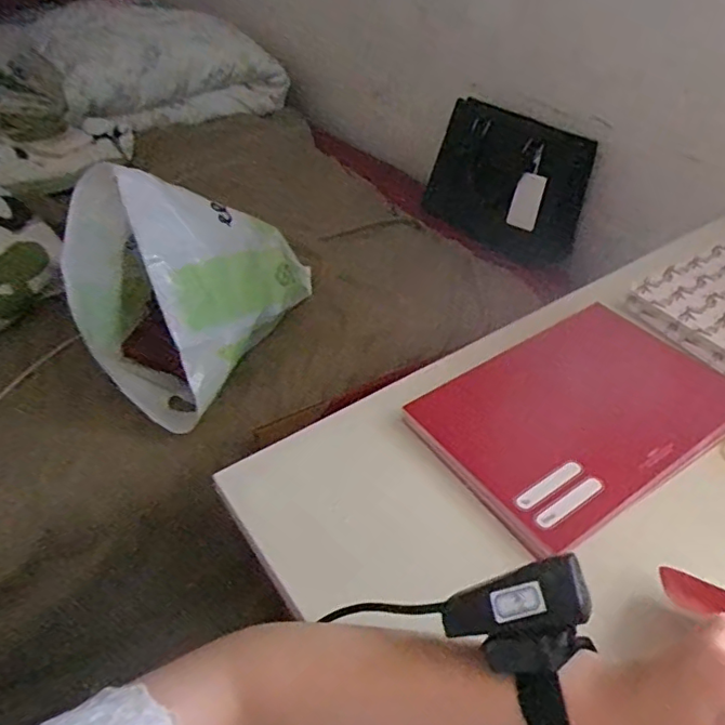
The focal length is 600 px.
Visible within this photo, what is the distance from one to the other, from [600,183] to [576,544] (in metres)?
0.746

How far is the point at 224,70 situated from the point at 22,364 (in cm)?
87.1

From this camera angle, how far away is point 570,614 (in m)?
0.283

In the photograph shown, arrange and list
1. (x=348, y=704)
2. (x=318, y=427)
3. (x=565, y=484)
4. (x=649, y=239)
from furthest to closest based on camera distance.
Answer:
1. (x=649, y=239)
2. (x=318, y=427)
3. (x=565, y=484)
4. (x=348, y=704)

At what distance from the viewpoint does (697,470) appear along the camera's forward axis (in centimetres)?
49.0

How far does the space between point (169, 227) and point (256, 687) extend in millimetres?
468

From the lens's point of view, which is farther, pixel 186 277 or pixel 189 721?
pixel 186 277

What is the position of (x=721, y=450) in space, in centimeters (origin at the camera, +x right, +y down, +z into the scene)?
(30.0, 7.4, 50.4)

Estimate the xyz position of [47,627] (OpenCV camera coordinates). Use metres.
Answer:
(-0.327, 0.275, 0.627)

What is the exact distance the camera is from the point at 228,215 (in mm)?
711

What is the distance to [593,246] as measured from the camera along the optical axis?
102.5cm

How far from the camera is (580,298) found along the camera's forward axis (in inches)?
25.87

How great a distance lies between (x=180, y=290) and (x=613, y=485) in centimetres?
47.4

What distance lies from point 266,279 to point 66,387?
281 mm

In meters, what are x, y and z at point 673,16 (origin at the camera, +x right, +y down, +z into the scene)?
(0.423, -0.470, 0.821)

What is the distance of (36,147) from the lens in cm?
109.9

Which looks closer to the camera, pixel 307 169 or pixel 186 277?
pixel 186 277

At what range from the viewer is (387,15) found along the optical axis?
1.192 m

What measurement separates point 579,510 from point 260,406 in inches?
15.32

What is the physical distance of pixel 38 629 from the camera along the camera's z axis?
24.50 inches

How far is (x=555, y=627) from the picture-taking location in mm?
283

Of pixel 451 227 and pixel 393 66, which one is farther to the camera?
pixel 393 66

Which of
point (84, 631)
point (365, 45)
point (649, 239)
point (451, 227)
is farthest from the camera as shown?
point (365, 45)
